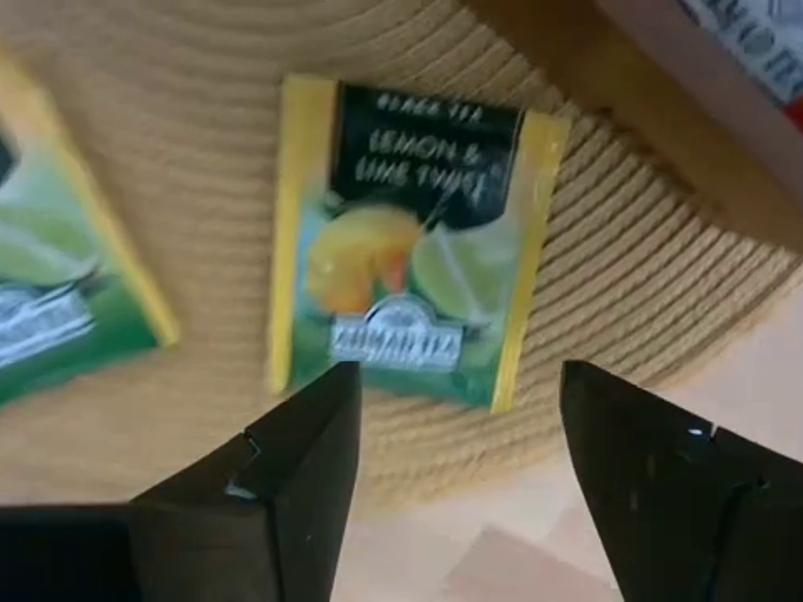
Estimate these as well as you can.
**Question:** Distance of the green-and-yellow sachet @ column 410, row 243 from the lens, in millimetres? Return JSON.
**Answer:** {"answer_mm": 133}

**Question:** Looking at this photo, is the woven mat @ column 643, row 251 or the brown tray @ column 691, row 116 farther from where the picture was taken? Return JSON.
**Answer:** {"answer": "woven mat"}

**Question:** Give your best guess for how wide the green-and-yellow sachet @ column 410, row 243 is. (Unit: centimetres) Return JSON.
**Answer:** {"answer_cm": 6.5}

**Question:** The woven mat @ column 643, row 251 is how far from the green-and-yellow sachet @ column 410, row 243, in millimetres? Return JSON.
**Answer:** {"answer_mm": 61}

